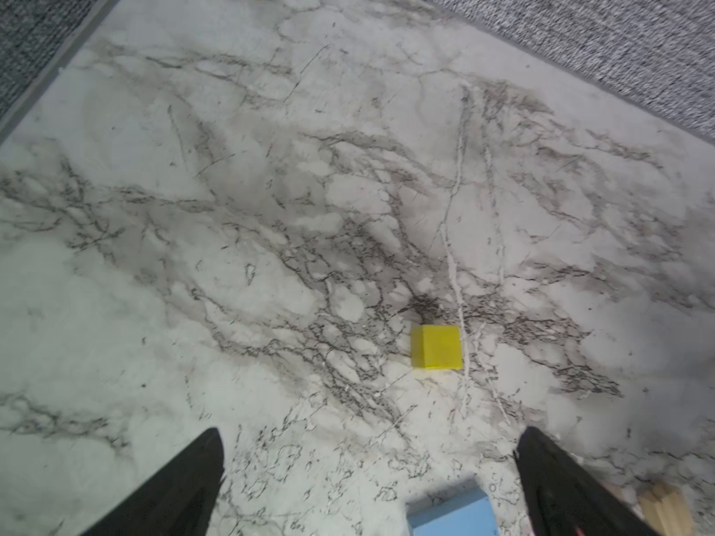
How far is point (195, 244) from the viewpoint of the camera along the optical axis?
0.24 metres

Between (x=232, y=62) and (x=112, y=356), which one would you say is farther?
(x=232, y=62)

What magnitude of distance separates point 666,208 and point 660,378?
0.18 metres

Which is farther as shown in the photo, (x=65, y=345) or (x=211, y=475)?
(x=65, y=345)

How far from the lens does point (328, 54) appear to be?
1.006ft

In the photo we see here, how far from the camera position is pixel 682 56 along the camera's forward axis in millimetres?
332

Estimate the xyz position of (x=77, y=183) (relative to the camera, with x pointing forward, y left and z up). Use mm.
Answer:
(242, 216, 61)

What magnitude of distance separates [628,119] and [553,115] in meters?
0.10

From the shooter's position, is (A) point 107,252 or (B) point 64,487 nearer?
(B) point 64,487

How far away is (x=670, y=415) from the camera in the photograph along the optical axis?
259 mm

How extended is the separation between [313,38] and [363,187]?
16.0cm

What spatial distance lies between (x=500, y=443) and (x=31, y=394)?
0.34 m

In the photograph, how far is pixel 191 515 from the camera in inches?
3.15

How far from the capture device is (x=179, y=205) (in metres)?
0.25

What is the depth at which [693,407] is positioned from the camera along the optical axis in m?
0.26

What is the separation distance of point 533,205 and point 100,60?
41.3cm

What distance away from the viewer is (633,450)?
247 mm

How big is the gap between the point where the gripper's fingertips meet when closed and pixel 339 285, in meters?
0.16

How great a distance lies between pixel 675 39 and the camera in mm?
324

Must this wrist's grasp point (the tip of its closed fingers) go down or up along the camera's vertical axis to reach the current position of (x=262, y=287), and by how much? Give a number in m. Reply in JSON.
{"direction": "up", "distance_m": 0.038}

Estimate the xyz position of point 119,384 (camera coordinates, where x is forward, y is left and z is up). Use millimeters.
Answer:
(212, 164, -76)

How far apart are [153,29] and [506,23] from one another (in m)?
0.38

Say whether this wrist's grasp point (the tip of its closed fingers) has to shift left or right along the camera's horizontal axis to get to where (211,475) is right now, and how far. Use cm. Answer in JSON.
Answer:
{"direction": "left", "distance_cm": 4.5}

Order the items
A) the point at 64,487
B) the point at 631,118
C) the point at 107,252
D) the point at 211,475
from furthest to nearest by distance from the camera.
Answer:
the point at 631,118, the point at 107,252, the point at 64,487, the point at 211,475

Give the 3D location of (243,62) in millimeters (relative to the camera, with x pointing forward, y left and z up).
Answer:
(291, 106, 181)

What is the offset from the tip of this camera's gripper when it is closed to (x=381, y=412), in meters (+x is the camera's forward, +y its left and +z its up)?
(0.136, -0.016, -0.051)

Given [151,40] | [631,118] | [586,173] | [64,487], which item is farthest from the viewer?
[631,118]
